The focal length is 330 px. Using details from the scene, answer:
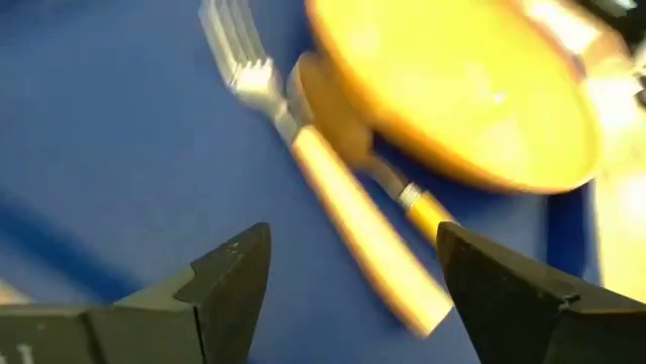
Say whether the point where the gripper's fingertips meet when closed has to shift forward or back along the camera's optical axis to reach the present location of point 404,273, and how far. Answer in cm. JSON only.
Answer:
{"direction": "forward", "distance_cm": 4.1}

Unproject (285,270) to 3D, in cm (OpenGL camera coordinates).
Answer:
(-1.8, -3.8, -14.5)

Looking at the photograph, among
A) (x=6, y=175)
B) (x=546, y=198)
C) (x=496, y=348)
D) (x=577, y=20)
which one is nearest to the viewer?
(x=496, y=348)

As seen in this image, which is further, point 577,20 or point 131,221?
point 577,20

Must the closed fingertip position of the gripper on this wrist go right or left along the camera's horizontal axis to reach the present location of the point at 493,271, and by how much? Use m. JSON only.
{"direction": "right", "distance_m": 0.030}

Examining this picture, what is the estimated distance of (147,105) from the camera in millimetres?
159

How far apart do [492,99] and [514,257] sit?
0.664ft

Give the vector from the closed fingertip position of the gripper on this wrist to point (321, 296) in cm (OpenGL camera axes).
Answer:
(-1.2, -3.1, -3.6)

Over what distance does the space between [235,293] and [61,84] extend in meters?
0.143

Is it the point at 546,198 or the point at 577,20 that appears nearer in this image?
the point at 546,198

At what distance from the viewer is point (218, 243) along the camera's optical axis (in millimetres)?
140

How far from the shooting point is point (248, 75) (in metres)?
0.191

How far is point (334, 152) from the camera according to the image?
177mm

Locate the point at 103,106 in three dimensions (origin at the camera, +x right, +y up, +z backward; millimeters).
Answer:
(-103, 36, -150)

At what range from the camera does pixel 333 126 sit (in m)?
0.179

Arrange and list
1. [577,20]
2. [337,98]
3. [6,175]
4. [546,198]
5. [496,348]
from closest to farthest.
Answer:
[496,348], [6,175], [337,98], [546,198], [577,20]

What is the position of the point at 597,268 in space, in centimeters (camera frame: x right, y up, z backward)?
(17.1, -5.3, -20.4)

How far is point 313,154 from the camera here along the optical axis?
0.168 metres

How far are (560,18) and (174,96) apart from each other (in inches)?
20.97

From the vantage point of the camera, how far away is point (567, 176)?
202mm

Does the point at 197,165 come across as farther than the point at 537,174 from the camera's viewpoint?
No

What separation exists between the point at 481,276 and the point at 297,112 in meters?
0.130

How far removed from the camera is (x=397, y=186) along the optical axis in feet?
0.613

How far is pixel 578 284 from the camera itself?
6.5 cm

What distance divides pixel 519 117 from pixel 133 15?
261 millimetres

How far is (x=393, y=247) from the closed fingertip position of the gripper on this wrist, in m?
0.052

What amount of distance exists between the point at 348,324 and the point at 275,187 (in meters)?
0.072
